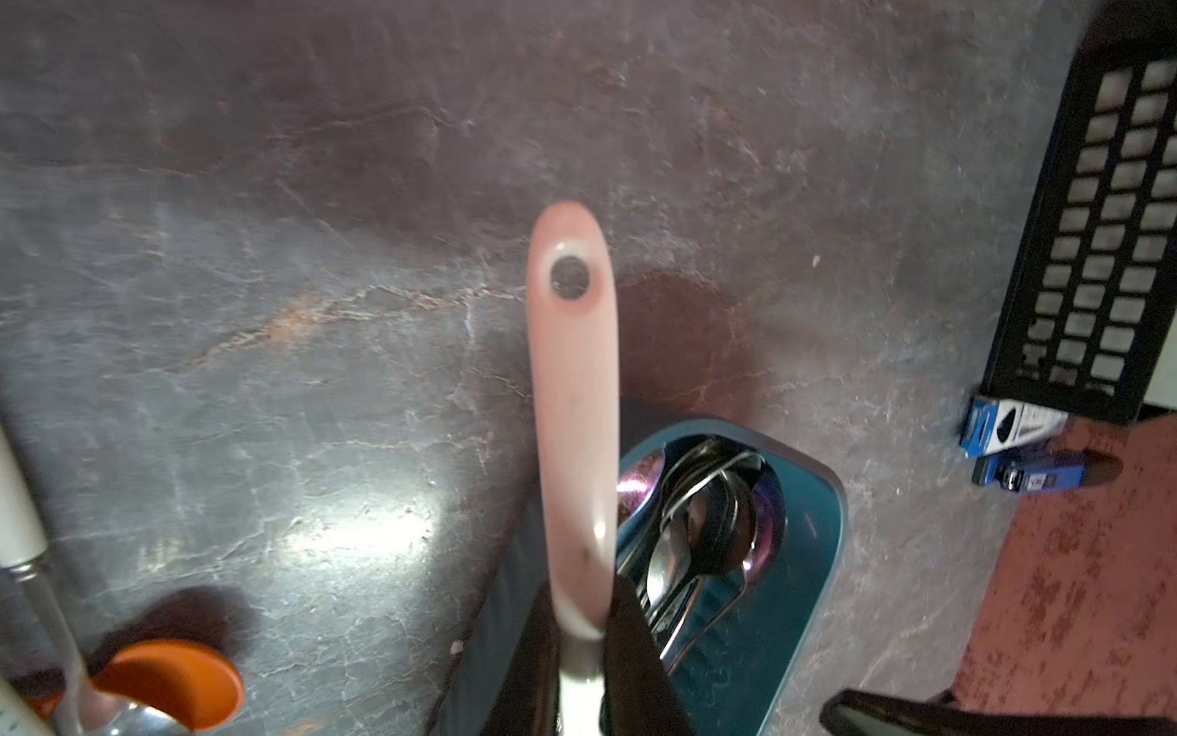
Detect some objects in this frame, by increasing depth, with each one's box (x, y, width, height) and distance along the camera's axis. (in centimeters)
1. white handled utensil: [527, 202, 92, 532]; 6.4 cm
2. orange spoon: [34, 640, 211, 92]; 15.0 cm
3. metal spoon: [617, 447, 48, 82]; 20.1 cm
4. metal spoon: [645, 516, 46, 95]; 22.6 cm
5. teal plastic tray: [432, 400, 416, 336]; 23.5 cm
6. blue and white box: [960, 396, 108, 62]; 37.4 cm

